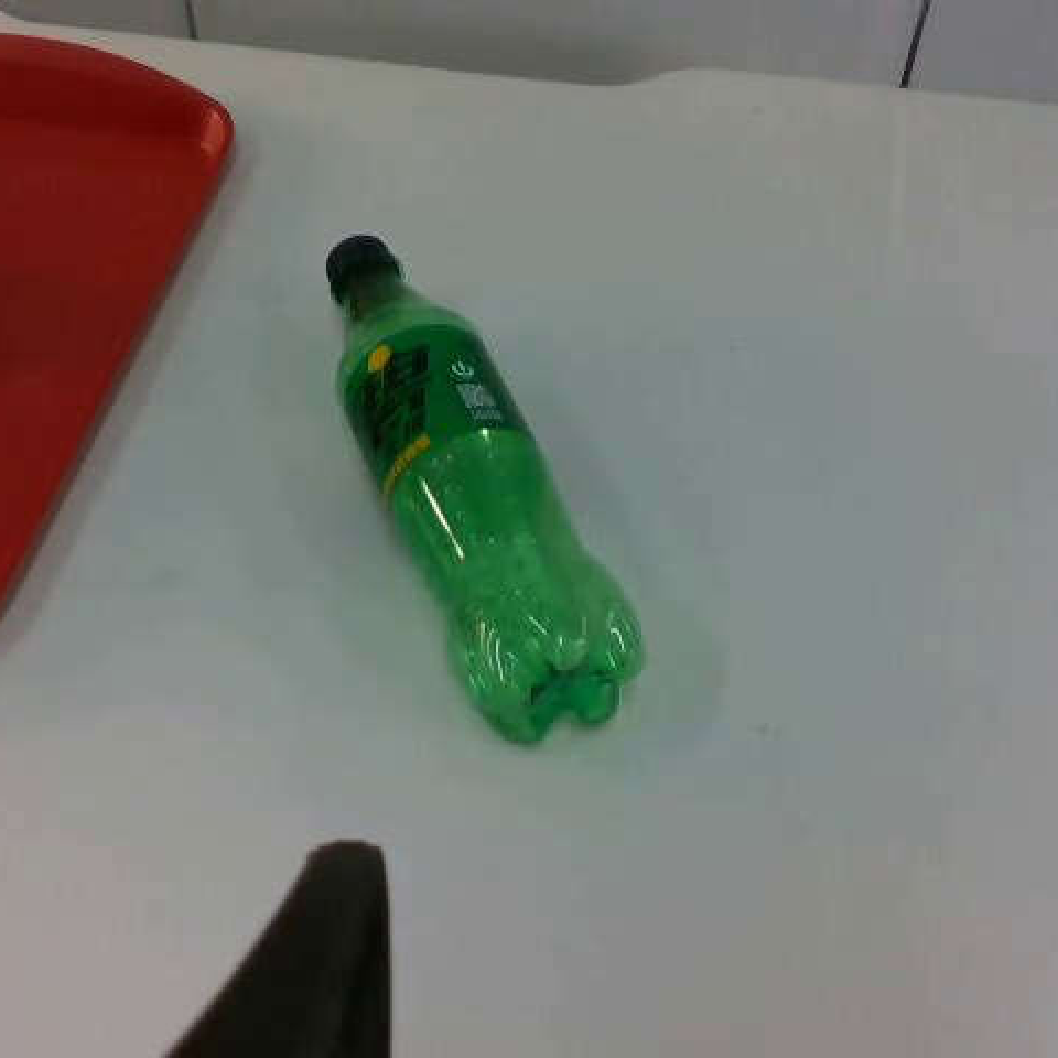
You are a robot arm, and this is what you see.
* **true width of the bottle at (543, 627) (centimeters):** 5.6
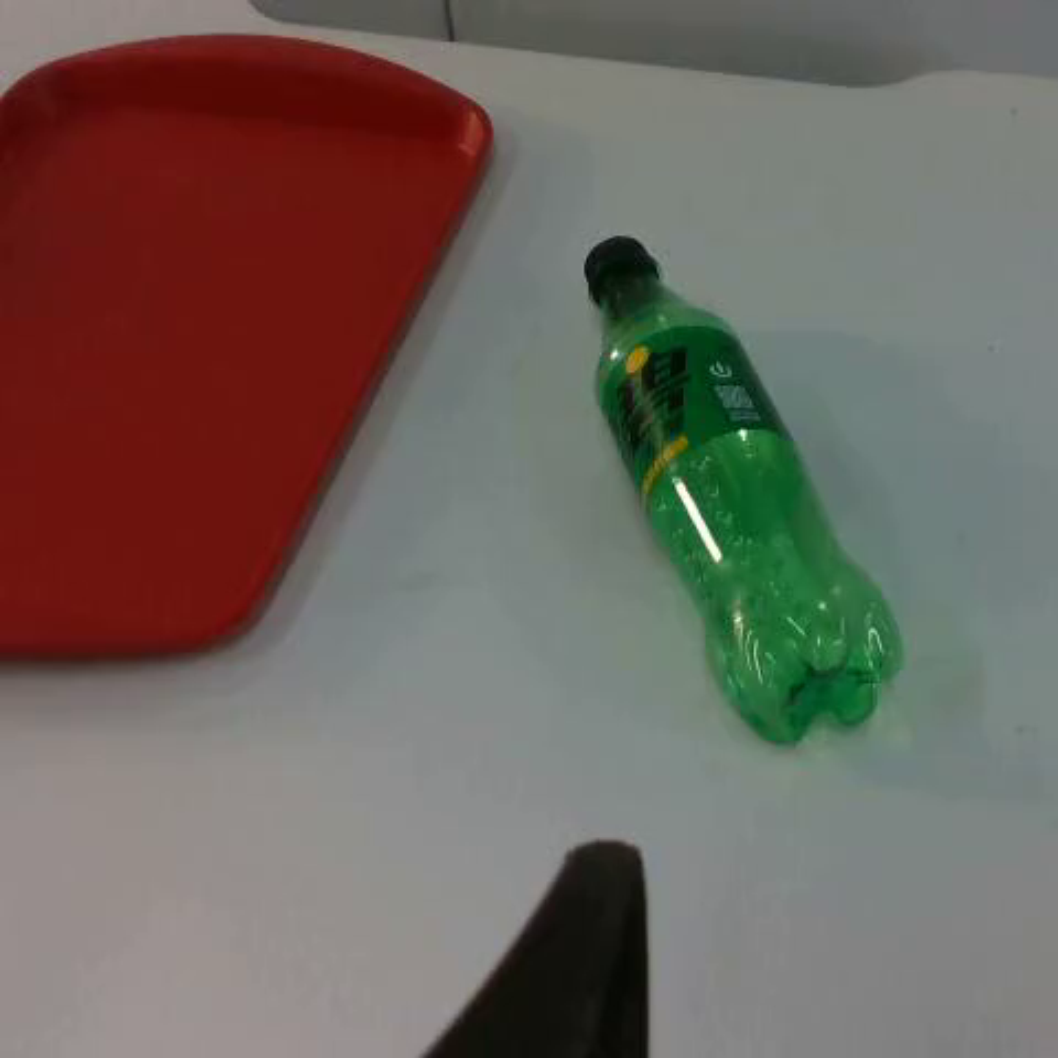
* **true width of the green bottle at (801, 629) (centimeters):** 5.8
